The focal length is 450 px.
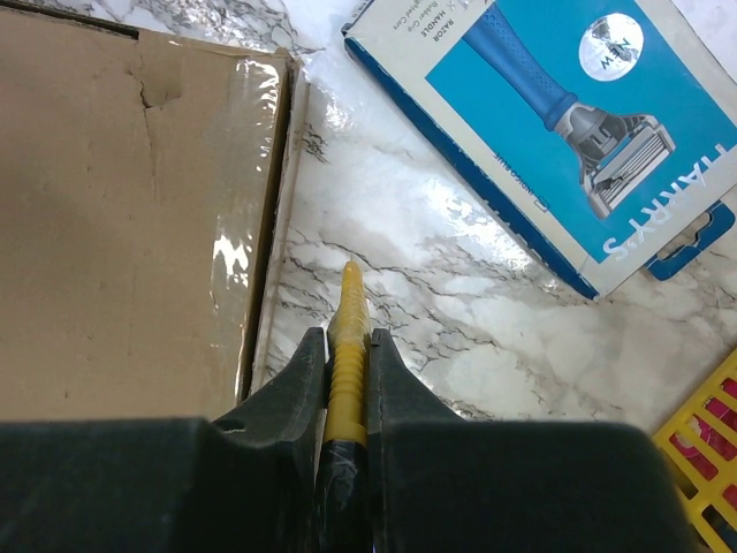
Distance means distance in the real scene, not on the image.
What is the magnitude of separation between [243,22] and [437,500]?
0.860 feet

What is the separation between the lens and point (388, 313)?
278 mm

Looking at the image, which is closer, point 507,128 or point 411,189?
point 507,128

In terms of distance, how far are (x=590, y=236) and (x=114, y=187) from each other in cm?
23.2

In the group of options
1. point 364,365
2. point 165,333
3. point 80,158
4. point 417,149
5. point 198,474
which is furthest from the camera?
point 417,149

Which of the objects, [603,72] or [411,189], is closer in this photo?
[603,72]

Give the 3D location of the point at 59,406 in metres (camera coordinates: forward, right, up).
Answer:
(0.227, -0.159, -0.065)

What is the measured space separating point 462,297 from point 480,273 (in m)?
0.018

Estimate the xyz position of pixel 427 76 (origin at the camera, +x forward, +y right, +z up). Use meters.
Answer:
(0.215, 0.027, 0.097)

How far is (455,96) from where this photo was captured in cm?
21.8

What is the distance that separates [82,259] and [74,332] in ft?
0.123

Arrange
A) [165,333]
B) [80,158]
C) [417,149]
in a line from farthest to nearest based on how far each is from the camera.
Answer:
[417,149]
[165,333]
[80,158]

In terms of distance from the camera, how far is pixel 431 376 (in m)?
0.288

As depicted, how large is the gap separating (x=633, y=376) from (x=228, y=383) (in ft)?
0.810

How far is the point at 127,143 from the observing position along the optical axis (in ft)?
0.637

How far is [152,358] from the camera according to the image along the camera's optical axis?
0.220m

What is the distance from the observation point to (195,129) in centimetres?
19.1

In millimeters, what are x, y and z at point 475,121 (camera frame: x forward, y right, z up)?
(221, 51, 77)

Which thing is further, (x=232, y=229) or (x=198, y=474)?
(x=232, y=229)

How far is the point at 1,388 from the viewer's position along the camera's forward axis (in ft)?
0.738

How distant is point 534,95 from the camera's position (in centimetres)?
21.9

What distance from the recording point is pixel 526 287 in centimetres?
27.2

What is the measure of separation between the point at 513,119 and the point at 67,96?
20.1 centimetres
